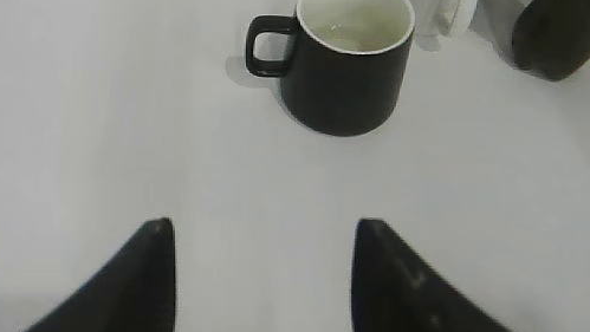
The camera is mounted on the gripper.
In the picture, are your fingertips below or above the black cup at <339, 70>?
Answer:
below
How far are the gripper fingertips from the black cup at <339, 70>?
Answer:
11 inches
